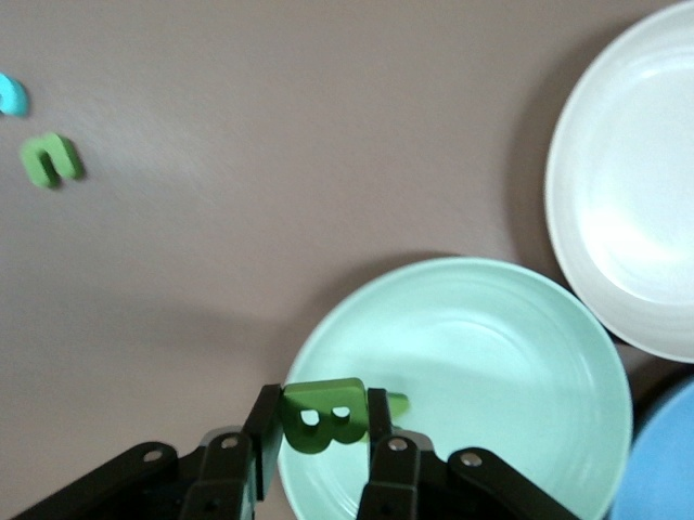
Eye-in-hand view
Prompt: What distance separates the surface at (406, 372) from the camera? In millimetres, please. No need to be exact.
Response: ~247 millimetres

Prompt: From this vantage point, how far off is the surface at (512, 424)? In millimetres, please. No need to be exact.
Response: ~253 millimetres

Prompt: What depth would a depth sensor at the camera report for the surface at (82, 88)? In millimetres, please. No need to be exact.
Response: ~226 millimetres

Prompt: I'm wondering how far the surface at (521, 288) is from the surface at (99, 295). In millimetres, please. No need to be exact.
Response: ~237 millimetres

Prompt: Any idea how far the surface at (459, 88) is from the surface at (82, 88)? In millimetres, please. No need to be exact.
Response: ~208 millimetres

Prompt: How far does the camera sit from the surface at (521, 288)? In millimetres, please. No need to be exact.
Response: ~233 millimetres

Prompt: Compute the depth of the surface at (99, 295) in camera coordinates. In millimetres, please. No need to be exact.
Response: ~237 millimetres

